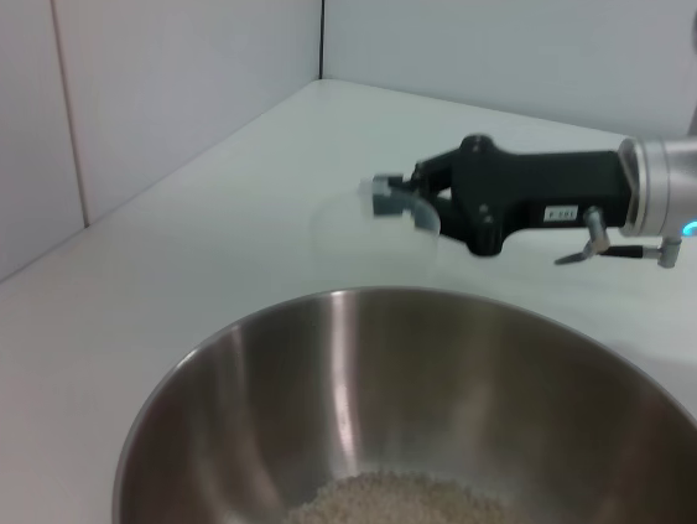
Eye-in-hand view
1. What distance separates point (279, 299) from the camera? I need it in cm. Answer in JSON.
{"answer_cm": 50.6}
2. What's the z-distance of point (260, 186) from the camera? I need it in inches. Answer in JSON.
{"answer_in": 25.2}
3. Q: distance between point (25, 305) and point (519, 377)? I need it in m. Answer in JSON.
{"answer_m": 0.315}
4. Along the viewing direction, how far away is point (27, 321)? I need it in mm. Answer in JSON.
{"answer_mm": 472}
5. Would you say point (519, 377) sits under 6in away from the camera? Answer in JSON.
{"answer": false}
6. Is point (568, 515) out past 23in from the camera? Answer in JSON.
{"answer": false}
